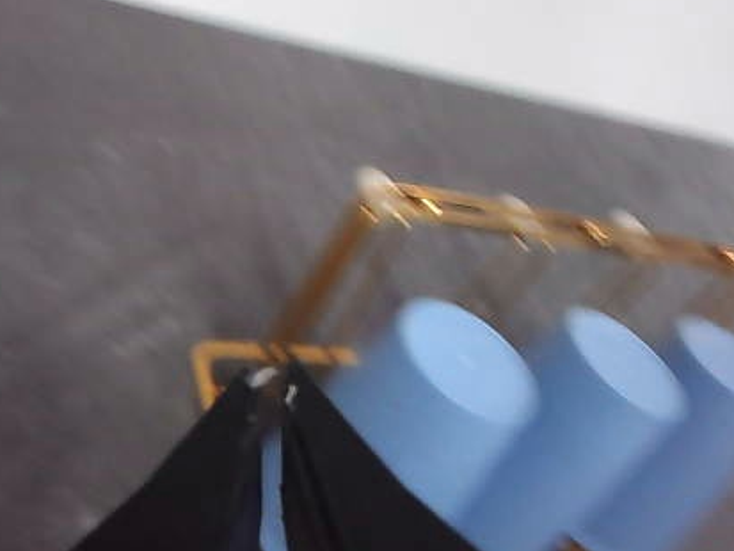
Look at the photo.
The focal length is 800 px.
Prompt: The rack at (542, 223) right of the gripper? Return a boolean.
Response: True

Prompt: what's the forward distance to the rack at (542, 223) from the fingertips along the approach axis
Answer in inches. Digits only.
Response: 9

